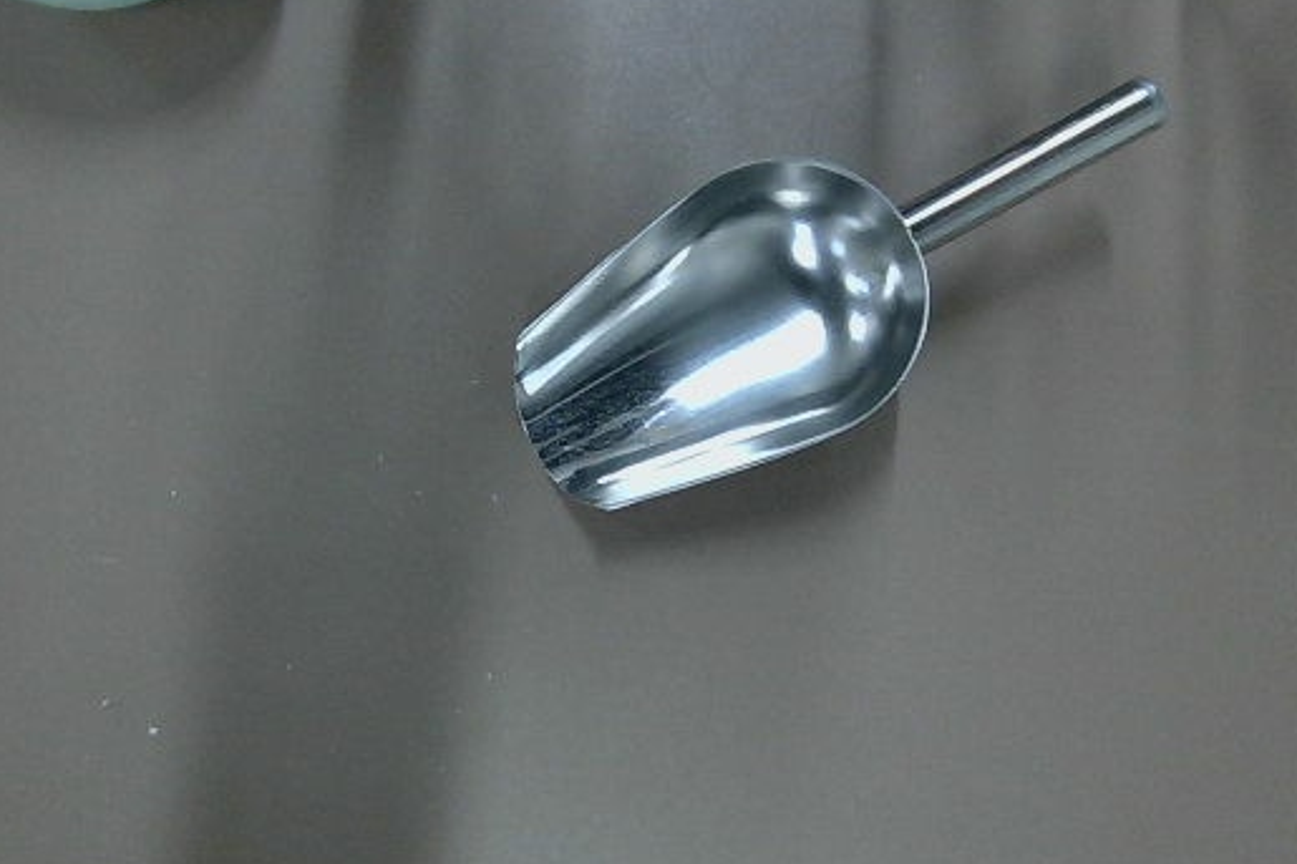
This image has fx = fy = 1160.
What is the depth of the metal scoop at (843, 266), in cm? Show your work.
True size ~ 8.5 cm
Edges: (801, 161), (895, 395)
Size in pixels = sqrt((895 - 801)**2 + (395 - 161)**2) = 252 px
Distance = focal length * true size / size in pixels = 1160 * 8.5 / 252 = 39.1 cm
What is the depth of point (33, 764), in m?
0.403
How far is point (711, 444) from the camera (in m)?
0.399
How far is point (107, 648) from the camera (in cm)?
40.9
